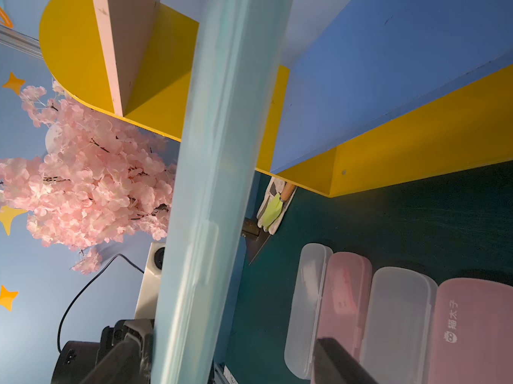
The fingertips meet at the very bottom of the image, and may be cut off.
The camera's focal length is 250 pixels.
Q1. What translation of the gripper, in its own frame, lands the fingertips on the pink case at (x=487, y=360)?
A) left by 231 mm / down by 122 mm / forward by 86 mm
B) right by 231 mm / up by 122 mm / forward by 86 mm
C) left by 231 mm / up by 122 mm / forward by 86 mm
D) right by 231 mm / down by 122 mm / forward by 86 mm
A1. D

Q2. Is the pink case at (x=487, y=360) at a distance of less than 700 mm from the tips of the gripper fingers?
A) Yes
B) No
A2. A

